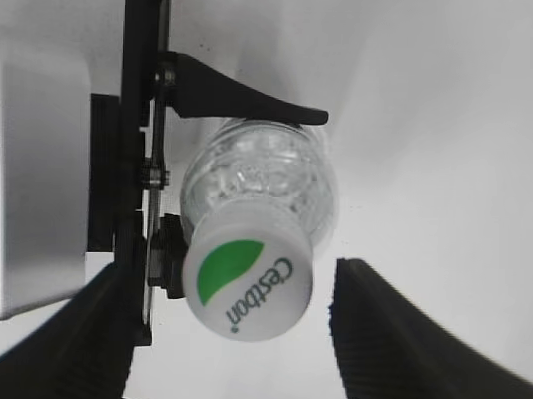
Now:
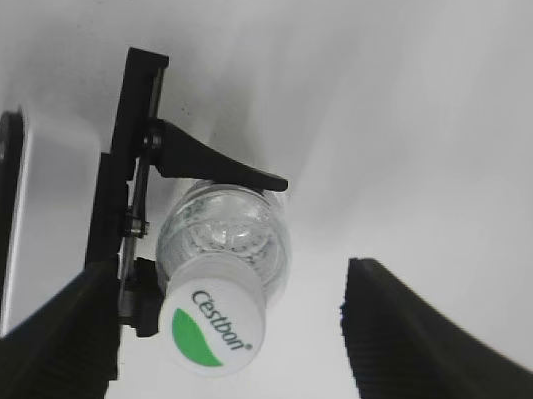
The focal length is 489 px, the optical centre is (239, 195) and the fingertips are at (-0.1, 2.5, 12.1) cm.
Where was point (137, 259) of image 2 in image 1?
[164, 215]
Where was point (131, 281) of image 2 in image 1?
[158, 238]
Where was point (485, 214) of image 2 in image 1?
out of view
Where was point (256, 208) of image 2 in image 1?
[294, 145]
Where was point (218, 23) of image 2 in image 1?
out of view
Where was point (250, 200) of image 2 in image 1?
[286, 136]
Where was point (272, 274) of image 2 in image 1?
[318, 219]
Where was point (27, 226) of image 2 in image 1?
[11, 181]
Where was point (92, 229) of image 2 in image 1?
[94, 180]
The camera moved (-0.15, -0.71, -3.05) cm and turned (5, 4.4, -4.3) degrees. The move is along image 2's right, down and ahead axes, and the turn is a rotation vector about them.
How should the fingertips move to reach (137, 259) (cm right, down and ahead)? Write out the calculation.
In image 1: (164, 215)
Lens distortion: small
With the camera's turn undone = (164, 215) rotated by (-5, -4.4, 4.3) degrees = (121, 251)
Disparity in x = 121 - 137 = -16 px
Pixels from centre = 121 - 239 = -118 px
Depth = (focal length * move right - pixels from centre * move ahead) / disparity = (489 * (-0.15) - (-118) * (-3.05)) / (-16) = (-73.35 - 359.9) / (-16) = -433.25 / (-16) = 27.1 cm
Right of the camera = (x - centre x) * depth / focal length = (137 - 239) * 27.1 / 489 = -5.7 cm
Down from the camera = (y - centre y) * depth / focal length = (259 - 195) * 27.1 / 489 = 3.5 cm
From the fingertips = (right, down, depth) - fingertips = (-5.7, 3.5, 27.1) - (-0.1, 2.5, 12.1) = (-5.6, 1.0, 15.0) cm
Is that point where the fingertips would close? no
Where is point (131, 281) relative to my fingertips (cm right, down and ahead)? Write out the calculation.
In image 1: (158, 238)
Lens distortion: small
With the camera's turn undone = (158, 238) rotated by (-5, -4.4, 4.3) degrees = (113, 275)
Disparity in x = 113 - 131 = -18 px
Pixels from centre = 113 - 239 = -126 px
Depth = (focal length * move right - pixels from centre * move ahead) / disparity = (489 * (-0.15) - (-126) * (-3.05)) / (-18) = (-73.35 - 384.3) / (-18) = -457.65 / (-18) = 25.4 cm
Right of the camera = (x - centre x) * depth / focal length = (131 - 239) * 25.4 / 489 = -5.6 cm
Down from the camera = (y - centre y) * depth / focal length = (281 - 195) * 25.4 / 489 = 4.5 cm
From the fingertips = (right, down, depth) - fingertips = (-5.6, 4.5, 25.4) - (-0.1, 2.5, 12.1) = (-5.5, 2.0, 13.3) cm
Is that point where the fingertips would close? no
